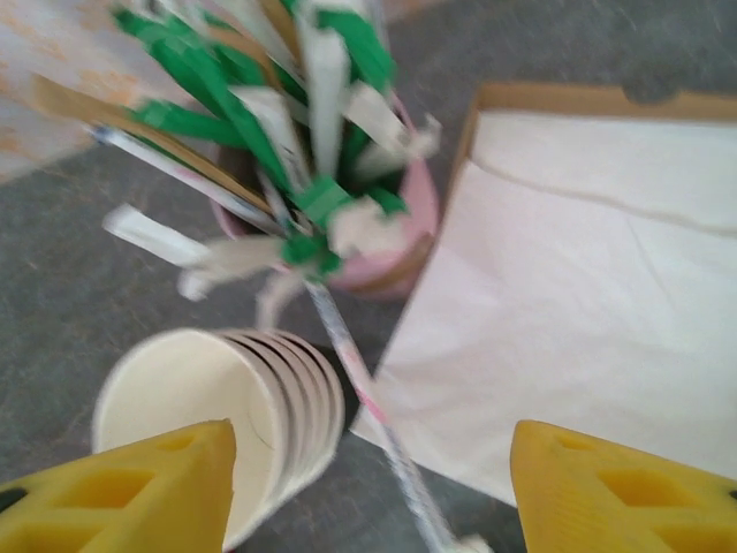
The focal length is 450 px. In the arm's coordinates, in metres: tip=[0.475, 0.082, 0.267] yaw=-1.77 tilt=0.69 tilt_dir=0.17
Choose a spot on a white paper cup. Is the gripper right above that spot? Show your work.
White paper cup: at (185, 377)
Going straight down, the gripper lands at: (462, 386)
Error right in the picture ≈ -0.128 m
Error up in the picture ≈ 0.007 m
Picture right, in the arm's axes = (cos(yaw), sin(yaw)) = (cos(-1.77), sin(-1.77)) = (-0.198, -0.980)
Picture up, in the arm's axes = (-sin(yaw), cos(yaw)) = (0.980, -0.198)
Move = error right · picture right + error up · picture up = -0.128 · (-0.198, -0.980) + 0.007 · (0.980, -0.198) = (0.032, 0.124) m
Target = tip + move = (0.475, 0.082) + (0.032, 0.124) = (0.507, 0.206) m
Distance to move = √(0.032² + 0.124²) = 0.128 m
Lined up (within 0.02 m)? 0.128 ≥ 0.02, so no
